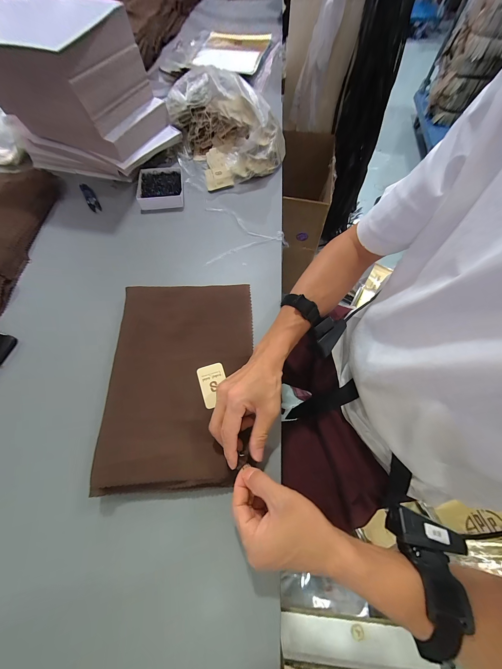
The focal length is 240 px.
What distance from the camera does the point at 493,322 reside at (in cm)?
19.3

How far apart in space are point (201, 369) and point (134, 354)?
110 millimetres

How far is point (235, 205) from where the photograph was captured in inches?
21.69

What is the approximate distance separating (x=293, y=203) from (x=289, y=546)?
891mm

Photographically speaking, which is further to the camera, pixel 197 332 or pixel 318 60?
pixel 318 60

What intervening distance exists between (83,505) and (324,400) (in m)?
0.389

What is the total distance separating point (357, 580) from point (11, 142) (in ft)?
3.301

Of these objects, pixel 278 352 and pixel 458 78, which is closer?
pixel 278 352

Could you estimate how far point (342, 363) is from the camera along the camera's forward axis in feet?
1.510

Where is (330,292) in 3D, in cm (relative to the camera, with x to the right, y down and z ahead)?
(11.9, -6.3, 36.0)

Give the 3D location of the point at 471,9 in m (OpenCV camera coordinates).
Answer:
(1.278, -1.888, 1.398)

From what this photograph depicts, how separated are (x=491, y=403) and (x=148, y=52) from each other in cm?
133.5

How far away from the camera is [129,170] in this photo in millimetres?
537

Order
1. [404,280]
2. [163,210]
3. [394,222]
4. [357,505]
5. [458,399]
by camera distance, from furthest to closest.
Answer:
[163,210], [357,505], [404,280], [394,222], [458,399]

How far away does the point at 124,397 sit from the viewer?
1.150ft

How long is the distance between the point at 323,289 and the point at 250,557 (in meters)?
0.328

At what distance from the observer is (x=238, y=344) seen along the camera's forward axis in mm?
396

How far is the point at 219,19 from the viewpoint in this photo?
98.8 cm

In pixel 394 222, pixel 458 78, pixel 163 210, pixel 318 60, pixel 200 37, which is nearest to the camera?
pixel 394 222

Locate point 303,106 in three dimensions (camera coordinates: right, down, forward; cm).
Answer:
(19.8, -86.0, 91.0)

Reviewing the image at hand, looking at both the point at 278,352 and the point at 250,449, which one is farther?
the point at 278,352

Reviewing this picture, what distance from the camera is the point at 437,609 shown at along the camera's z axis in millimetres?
207

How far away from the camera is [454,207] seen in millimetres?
238
